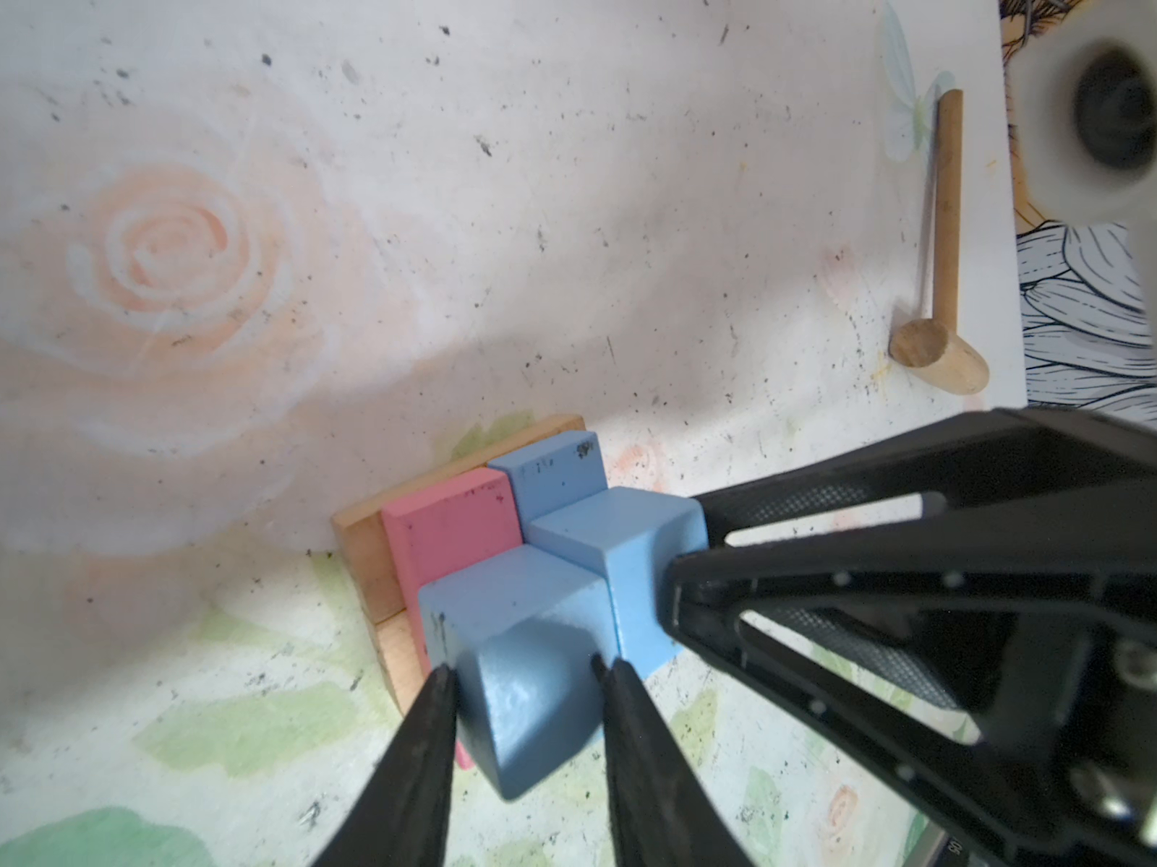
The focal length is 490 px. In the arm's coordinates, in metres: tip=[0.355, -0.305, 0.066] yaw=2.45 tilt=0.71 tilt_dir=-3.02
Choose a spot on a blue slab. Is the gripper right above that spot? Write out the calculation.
Blue slab: pixel (518, 615)
Spot straight below the gripper: (528, 699)
Gap right in the picture: about -0.004 m
Gap up in the picture: about 0.016 m
Picture right, in the arm's axes = (cos(yaw), sin(yaw)) = (cos(2.45), sin(2.45)) = (-0.770, 0.638)
Picture up, in the arm's axes = (-sin(yaw), cos(yaw)) = (-0.638, -0.770)
Move = gap right * picture right + gap up * picture up = -0.004 * (-0.770, 0.638) + 0.016 * (-0.638, -0.770) = (-0.007, -0.015) m
New position = tip + move = (0.355, -0.305) + (-0.007, -0.015) = (0.348, -0.320) m
Distance to move = sqrt((-0.007)^2 + (-0.015)^2) = 0.017 m
Lined up (within 0.02 m)? 0.017 < 0.02, so yes
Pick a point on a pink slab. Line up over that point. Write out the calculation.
Pink slab: pixel (451, 525)
Spot straight below the gripper: (528, 699)
Gap right in the picture: about -0.007 m
Gap up in the picture: about 0.028 m
Picture right, in the arm's axes = (cos(yaw), sin(yaw)) = (cos(2.45), sin(2.45)) = (-0.770, 0.638)
Picture up, in the arm's axes = (-sin(yaw), cos(yaw)) = (-0.638, -0.770)
Move = gap right * picture right + gap up * picture up = -0.007 * (-0.770, 0.638) + 0.028 * (-0.638, -0.770) = (-0.012, -0.026) m
New position = tip + move = (0.355, -0.305) + (-0.012, -0.026) = (0.343, -0.331) m
Distance to move = sqrt((-0.012)^2 + (-0.026)^2) = 0.029 m
Lined up before moving (within 0.02 m)? 0.029 >= 0.02, so no
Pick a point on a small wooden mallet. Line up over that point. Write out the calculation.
Small wooden mallet: pixel (928, 347)
Spot straight below the gripper: (528, 699)
Gap right in the picture: about 0.276 m
Gap up in the picture: about 0.091 m
Picture right, in the arm's axes = (cos(yaw), sin(yaw)) = (cos(2.45), sin(2.45)) = (-0.770, 0.638)
Picture up, in the arm's axes = (-sin(yaw), cos(yaw)) = (-0.638, -0.770)
Move = gap right * picture right + gap up * picture up = 0.276 * (-0.770, 0.638) + 0.091 * (-0.638, -0.770) = (-0.271, 0.106) m
New position = tip + move = (0.355, -0.305) + (-0.271, 0.106) = (0.084, -0.199) m
Distance to move = sqrt((-0.271)^2 + 0.106^2) = 0.291 m
Lined up before moving (within 0.02 m)? 0.291 >= 0.02, so no
